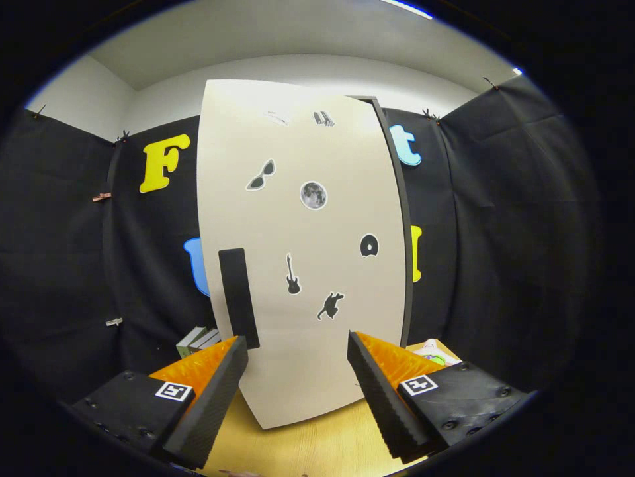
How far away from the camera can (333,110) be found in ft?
1.093

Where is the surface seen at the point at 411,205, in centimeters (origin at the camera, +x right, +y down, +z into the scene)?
(45.1, -18.5, 96.2)

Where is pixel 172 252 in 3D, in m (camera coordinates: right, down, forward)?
(-0.576, 0.058, 0.731)

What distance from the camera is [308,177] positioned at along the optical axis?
0.305m

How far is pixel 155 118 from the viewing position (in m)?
0.722

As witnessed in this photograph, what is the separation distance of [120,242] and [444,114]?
1.941 m

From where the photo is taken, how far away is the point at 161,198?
0.716 metres

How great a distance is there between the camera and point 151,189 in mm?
706

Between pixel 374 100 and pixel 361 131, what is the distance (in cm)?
14.9

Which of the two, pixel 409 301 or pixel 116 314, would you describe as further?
pixel 116 314

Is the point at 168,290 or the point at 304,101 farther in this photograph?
the point at 168,290

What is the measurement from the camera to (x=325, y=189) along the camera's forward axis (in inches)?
12.51

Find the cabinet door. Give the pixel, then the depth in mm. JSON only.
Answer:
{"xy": [303, 265], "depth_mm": 297}

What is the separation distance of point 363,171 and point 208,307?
788mm

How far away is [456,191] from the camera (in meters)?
0.986

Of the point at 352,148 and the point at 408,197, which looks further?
the point at 408,197

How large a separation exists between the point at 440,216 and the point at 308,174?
0.937 metres

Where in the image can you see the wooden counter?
[303,444]

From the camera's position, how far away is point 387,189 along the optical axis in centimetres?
38.0
